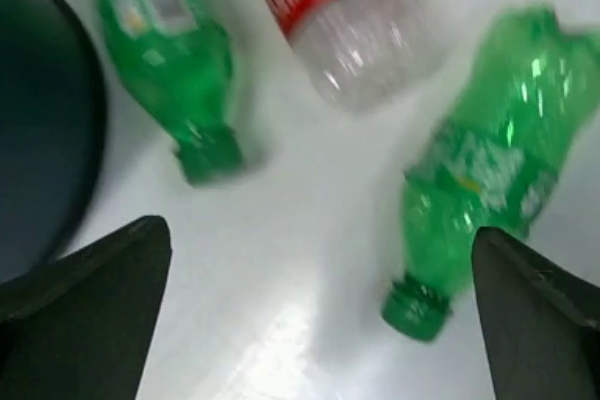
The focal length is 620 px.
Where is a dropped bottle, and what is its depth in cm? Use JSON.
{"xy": [339, 3], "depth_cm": 27.5}
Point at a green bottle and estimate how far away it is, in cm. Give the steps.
Location: (489, 167)
Edges: (395, 328), (565, 31)
Size in the image = sqrt((565 - 395)^2 + (328 - 31)^2) = 342 px
Real size: about 15.1 cm
Depth = focal length * real size / size in the image = 620 * 15.1 / 342 = 27.4 cm
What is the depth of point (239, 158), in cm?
29.6
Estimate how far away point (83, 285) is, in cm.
10.3
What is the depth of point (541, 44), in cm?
26.5
